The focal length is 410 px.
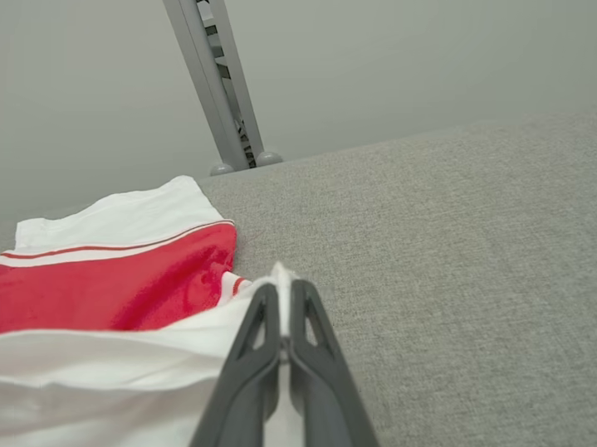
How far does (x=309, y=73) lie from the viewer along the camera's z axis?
1.842 ft

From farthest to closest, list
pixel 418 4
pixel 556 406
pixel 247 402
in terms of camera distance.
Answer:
pixel 418 4 → pixel 556 406 → pixel 247 402

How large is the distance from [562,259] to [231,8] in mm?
474

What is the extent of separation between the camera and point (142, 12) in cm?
50.4

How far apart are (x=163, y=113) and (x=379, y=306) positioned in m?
0.489

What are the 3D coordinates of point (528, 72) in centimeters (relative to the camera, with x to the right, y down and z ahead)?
(30.3, -19.9, 56.9)

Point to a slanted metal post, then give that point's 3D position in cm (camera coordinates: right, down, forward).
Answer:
(206,53), at (-11.9, -21.8, 54.0)

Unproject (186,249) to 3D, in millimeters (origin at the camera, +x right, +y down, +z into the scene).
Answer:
(-61, 14, 220)

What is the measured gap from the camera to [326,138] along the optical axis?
2.024 ft

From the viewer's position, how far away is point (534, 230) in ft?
0.662

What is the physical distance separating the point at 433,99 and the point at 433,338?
0.495 m

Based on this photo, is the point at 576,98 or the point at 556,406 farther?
the point at 576,98

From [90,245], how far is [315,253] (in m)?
0.149

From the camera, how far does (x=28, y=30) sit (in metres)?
0.499

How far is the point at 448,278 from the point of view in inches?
7.28

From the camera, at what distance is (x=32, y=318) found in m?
0.205

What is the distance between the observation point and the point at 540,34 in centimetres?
54.2

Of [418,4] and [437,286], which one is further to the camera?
[418,4]
